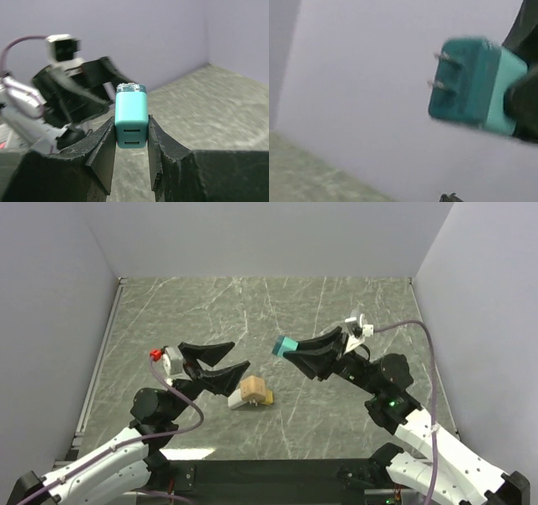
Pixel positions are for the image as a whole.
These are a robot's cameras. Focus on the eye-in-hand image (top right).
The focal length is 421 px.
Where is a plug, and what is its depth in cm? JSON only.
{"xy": [476, 83], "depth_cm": 19.2}
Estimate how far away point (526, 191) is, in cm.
74.8
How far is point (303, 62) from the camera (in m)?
0.950
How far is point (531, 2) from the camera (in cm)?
28.3
